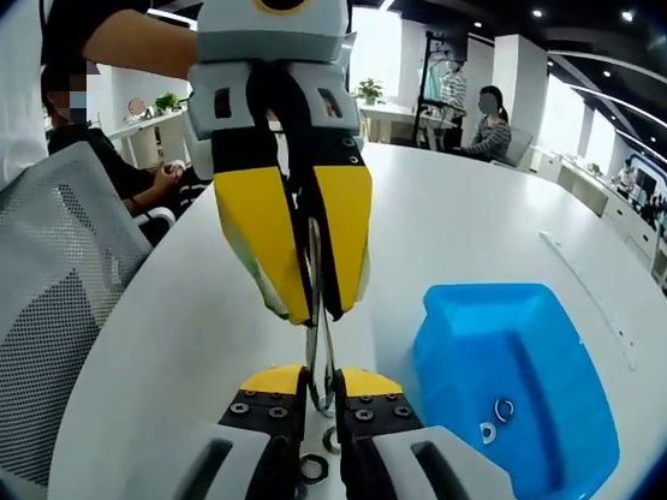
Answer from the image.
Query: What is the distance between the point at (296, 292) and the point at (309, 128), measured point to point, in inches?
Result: Approximately 2.5 in
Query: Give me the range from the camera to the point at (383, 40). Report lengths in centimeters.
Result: Approximately 297.8 cm
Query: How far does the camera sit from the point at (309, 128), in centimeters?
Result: Approximately 9.0 cm
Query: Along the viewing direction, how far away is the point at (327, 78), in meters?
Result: Approximately 0.108 m
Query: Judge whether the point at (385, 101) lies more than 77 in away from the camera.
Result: Yes
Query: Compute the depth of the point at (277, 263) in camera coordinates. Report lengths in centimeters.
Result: Approximately 6.5 cm
